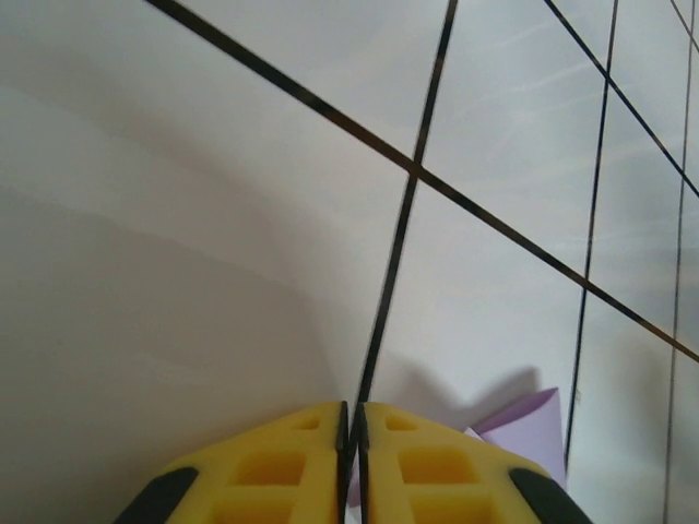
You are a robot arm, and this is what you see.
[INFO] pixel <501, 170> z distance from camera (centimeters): 14
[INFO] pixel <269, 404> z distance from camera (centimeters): 9
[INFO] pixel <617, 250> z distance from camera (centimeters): 19
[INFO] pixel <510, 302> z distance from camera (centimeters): 14
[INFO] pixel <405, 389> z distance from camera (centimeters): 11
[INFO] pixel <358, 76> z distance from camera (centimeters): 11
